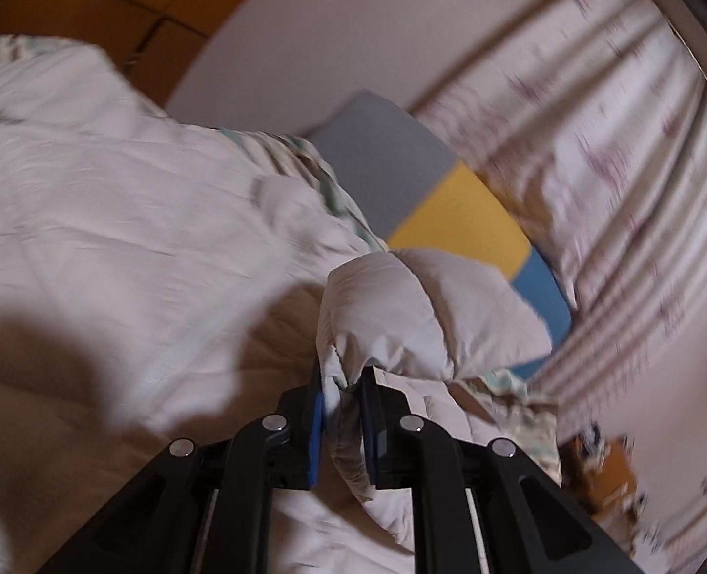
### How far away from the viewer does the surface at (191, 309) sit?
14.7 centimetres

### Does the camera see the surface at (501, 143) from a shorter distance than the surface at (395, 406)?
no

### Compare the surface at (567, 117) with the surface at (292, 186): which one is closer to the camera?
the surface at (292, 186)

### Tell me if the surface at (311, 66) is beyond 200 centimetres from the camera.
no

### How far does the surface at (301, 110) lie from the point of view of this shot?
108.5 centimetres

### Please give distance of the surface at (311, 66) from the surface at (292, 186).
110.8 centimetres

### distance from the surface at (191, 309) to the surface at (301, 110)?
120.3 centimetres

